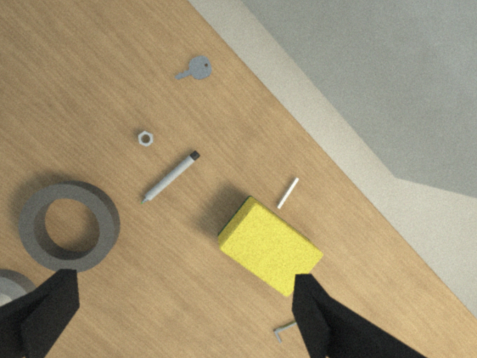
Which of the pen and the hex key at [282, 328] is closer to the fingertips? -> pen
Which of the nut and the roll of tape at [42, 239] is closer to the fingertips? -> nut
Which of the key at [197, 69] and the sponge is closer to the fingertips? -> sponge
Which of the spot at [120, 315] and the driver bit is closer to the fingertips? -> driver bit
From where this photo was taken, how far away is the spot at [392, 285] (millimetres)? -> 385
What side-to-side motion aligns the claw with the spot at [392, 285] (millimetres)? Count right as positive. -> 259
